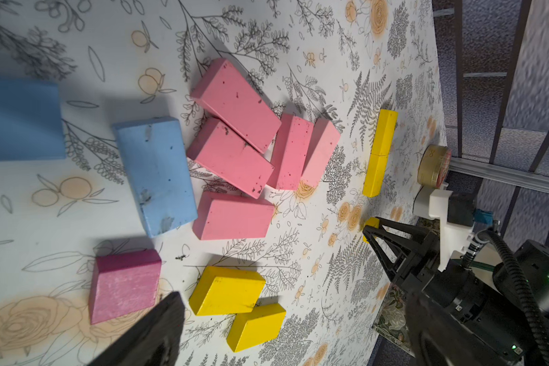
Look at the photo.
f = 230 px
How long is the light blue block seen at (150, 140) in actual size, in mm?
Somewhere around 61 millimeters.
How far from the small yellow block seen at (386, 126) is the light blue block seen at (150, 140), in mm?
Close to 287 millimeters.
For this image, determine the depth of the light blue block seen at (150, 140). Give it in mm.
Close to 117 millimeters.
